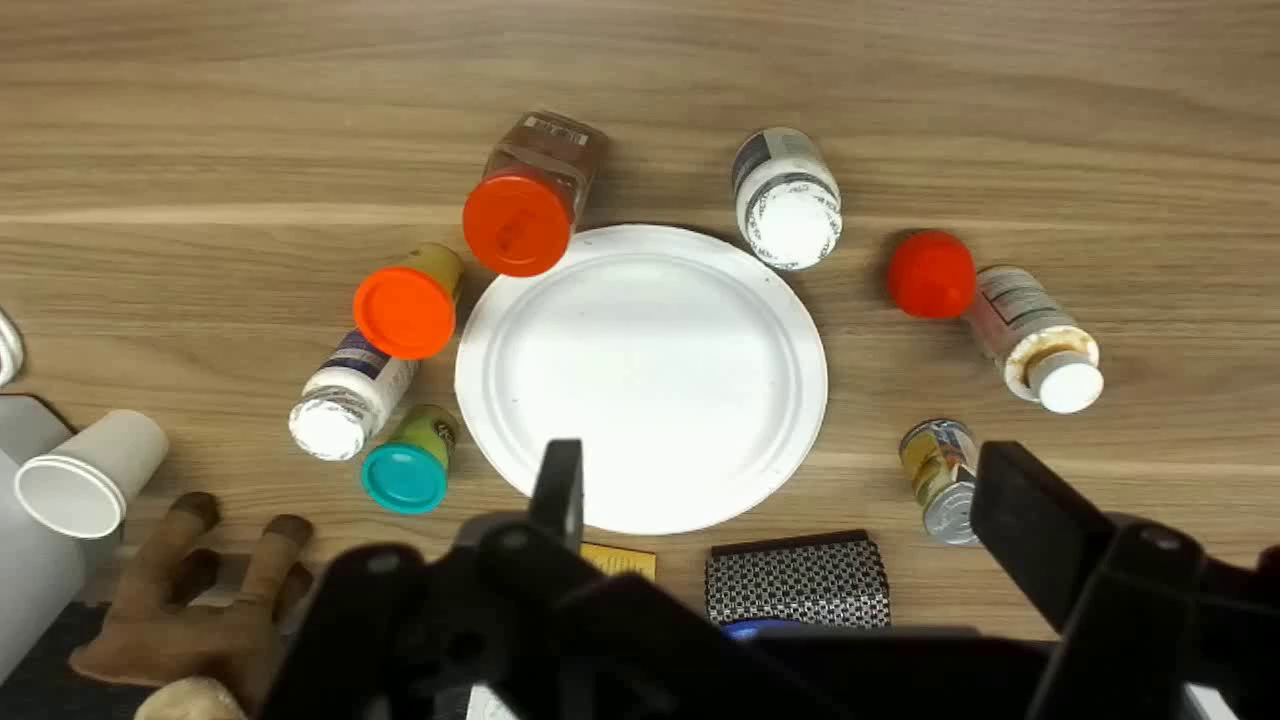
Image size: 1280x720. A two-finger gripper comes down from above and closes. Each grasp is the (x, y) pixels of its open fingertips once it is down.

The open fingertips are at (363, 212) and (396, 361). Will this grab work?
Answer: No

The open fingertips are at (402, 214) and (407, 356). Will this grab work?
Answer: No

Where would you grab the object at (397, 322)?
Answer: [[364, 250], [476, 330]]

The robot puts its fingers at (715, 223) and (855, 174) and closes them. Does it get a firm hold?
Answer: Yes

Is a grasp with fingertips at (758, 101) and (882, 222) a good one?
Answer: No

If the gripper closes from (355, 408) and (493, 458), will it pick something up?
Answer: No

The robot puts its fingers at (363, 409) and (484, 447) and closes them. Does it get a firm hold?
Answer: No

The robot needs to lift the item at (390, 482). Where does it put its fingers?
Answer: [[360, 447], [479, 459]]

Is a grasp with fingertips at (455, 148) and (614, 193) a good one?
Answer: Yes

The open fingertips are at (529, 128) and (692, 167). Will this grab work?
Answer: No

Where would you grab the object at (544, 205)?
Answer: [[461, 160], [593, 244]]

